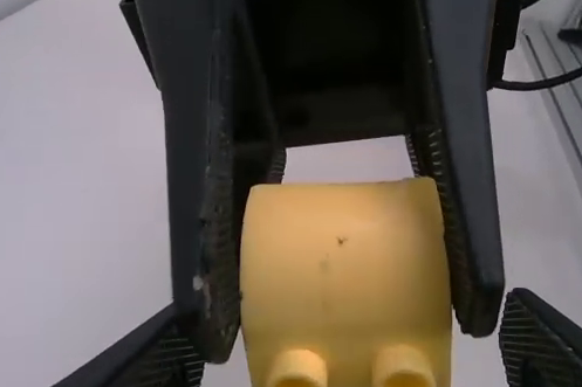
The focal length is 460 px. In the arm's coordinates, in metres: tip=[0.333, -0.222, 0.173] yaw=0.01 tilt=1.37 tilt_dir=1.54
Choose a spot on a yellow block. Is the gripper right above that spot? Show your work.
Yellow block: at (347, 271)
Spot straight below the gripper: (355, 317)
Error right in the image ≈ -0.007 m
Error up in the image ≈ -0.009 m (as if seen from straight overhead; perspective puts the point's pixel above the landing spot)
Image right, in the arm's axes = (cos(yaw), sin(yaw)) = (cos(0.01), sin(0.01)) = (1.000, 0.010)
Image up, in the arm's axes = (-sin(yaw), cos(yaw)) = (-0.010, 1.000)
Move = error right * image right + error up * image up = -0.007 * (1.000, 0.010) + (-0.009) * (-0.010, 1.000) = (-0.007, -0.009) m
Target = tip + move = (0.333, -0.222) + (-0.007, -0.009) = (0.326, -0.231) m
Length of the move = sqrt((-0.007)^2 + (-0.009)^2) = 0.011 m
Lined up (within 0.02 m)? 0.011 < 0.02, so yes
